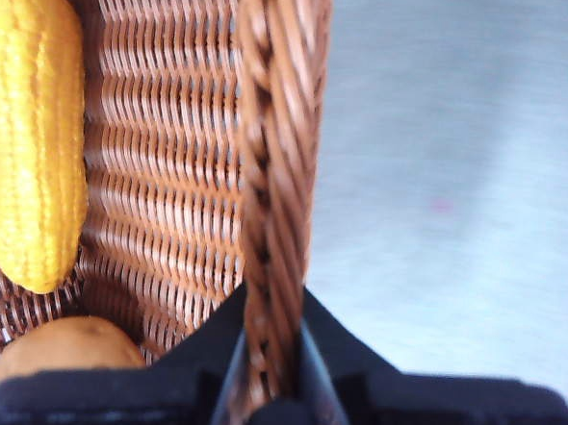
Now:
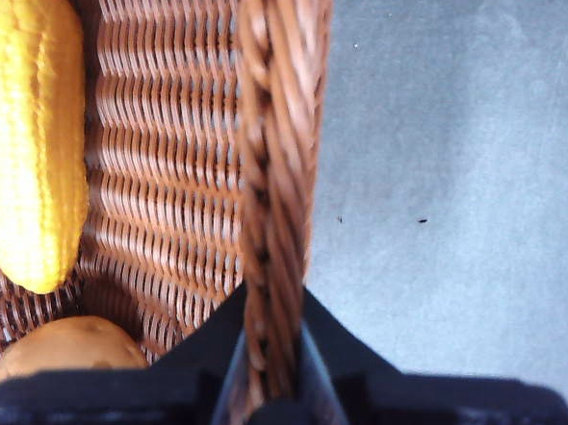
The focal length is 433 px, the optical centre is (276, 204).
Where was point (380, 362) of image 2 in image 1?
on the gripper
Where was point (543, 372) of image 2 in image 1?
out of view
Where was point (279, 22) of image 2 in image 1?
moved
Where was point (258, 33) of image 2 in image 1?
moved
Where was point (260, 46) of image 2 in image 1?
moved
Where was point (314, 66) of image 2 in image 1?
moved
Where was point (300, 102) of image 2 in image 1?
moved
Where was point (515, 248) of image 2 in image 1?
out of view
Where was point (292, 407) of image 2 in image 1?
on the gripper
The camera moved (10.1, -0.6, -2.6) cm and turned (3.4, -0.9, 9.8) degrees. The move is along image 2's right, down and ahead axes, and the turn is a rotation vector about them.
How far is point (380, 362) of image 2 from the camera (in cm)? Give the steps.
In image 1: it moves with the camera, so can't triangulate
Depth by eye ≈ 8.3 cm
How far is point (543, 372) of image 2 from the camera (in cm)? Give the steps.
In image 1: out of view, so can't triangulate
Depth by eye ≈ 29.4 cm
